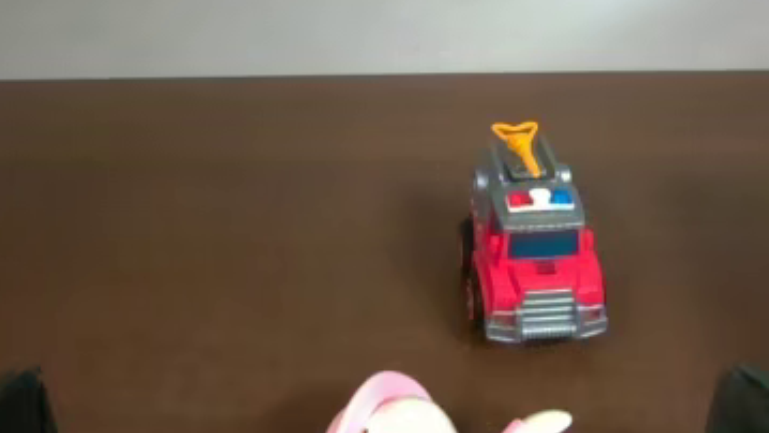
How far forward along the gripper's pointing direction does the truck sit relative to the gripper's fingertips?
=> Approx. 8.1 in
From the jaws, how far left or right is the truck?
=> Right 2.6 in
